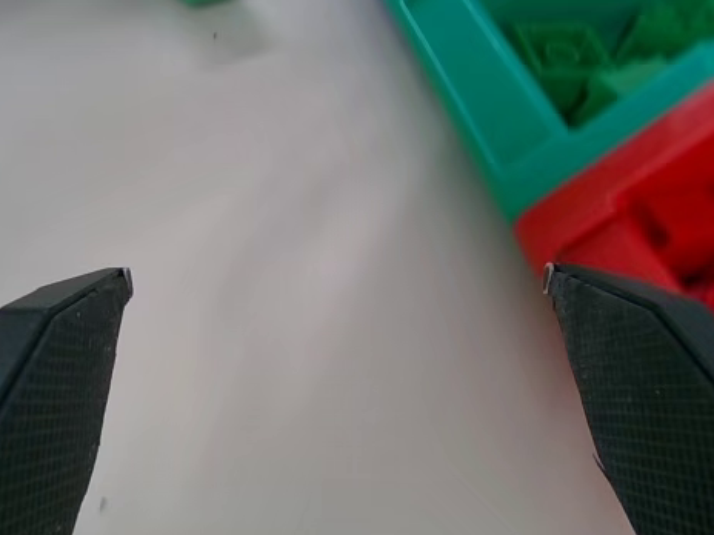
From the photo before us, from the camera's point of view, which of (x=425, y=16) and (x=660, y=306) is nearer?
(x=660, y=306)

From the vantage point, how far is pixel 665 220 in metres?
0.163

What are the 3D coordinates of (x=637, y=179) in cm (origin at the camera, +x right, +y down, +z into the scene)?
(7.1, -2.3, 15.7)

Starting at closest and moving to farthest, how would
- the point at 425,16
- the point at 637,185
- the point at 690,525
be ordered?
the point at 690,525 < the point at 637,185 < the point at 425,16

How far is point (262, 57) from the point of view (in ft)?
0.862

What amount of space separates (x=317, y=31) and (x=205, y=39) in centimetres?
5.2

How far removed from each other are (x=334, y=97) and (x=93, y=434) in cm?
19.6

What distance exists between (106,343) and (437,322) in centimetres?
12.4

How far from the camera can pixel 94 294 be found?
8.4 centimetres

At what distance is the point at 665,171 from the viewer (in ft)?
0.516

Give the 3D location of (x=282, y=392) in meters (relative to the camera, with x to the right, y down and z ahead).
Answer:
(-0.022, 0.036, 0.178)

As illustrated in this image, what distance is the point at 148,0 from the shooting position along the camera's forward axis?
0.268m

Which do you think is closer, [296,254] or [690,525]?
[690,525]

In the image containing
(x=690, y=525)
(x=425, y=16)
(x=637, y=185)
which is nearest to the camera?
(x=690, y=525)

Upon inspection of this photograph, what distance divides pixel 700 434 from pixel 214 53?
0.794 feet

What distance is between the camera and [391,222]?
0.710ft

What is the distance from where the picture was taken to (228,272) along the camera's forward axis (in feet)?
0.653

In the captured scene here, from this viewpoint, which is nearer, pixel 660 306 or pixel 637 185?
pixel 660 306

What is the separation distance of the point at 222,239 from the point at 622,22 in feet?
0.667

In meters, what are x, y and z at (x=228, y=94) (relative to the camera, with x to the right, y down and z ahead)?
(-0.053, -0.072, 0.246)

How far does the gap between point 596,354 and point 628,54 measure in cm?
21.1

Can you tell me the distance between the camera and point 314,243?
0.684 ft

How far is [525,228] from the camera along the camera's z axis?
0.175m
